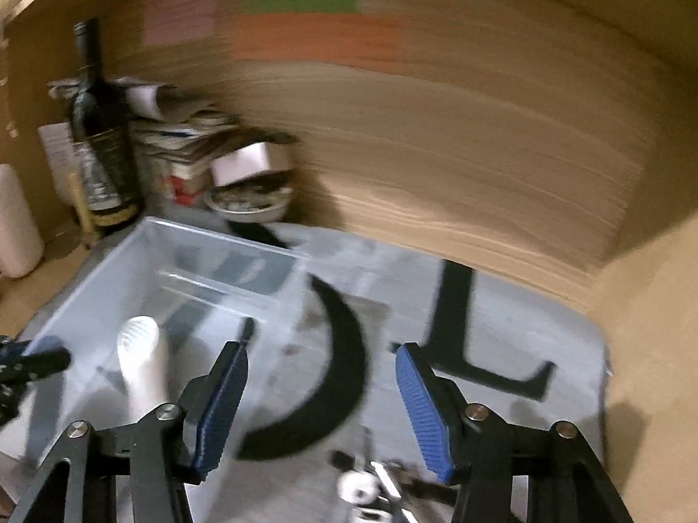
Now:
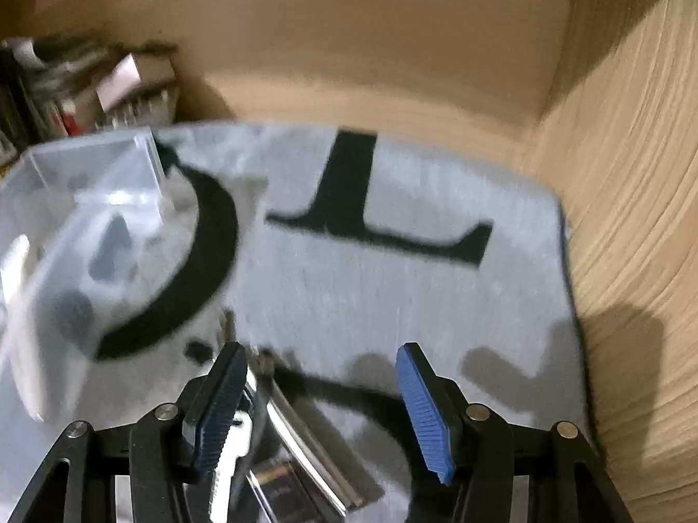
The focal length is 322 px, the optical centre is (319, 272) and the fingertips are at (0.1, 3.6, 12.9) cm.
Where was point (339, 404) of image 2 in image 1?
[448, 503]
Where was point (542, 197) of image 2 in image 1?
[594, 341]
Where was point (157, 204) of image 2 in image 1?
[291, 314]
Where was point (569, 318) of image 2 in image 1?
[600, 440]
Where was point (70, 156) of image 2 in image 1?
[198, 239]
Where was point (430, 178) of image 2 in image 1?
[512, 316]
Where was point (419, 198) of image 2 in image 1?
[504, 335]
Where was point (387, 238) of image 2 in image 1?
[480, 371]
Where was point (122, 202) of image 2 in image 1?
[253, 302]
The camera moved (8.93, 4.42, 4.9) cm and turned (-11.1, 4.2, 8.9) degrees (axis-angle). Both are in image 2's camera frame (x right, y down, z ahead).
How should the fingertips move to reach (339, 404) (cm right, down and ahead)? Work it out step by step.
Same point in image 1: (448, 503)
Lens distortion: too large to triangulate
Estimated depth ~ 15.8 cm
Right of the camera ~ 1.0 cm
Down from the camera ~ 6.9 cm
From the fingertips = (right, down, depth) - fingertips = (1.0, 6.9, 15.8) - (0.1, 3.6, 12.9) = (0.9, 3.3, 2.9) cm
Between the fingers? no
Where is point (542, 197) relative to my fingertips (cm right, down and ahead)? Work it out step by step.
Same point in image 1: (594, 341)
Lens distortion: too large to triangulate
Estimated depth ~ 22.2 cm
Right of the camera ~ 19.1 cm
Down from the camera ~ -6.4 cm
From the fingertips = (right, down, depth) - fingertips = (19.1, -6.4, 22.2) - (0.1, 3.6, 12.9) = (19.0, -10.0, 9.3) cm
Between the fingers? no
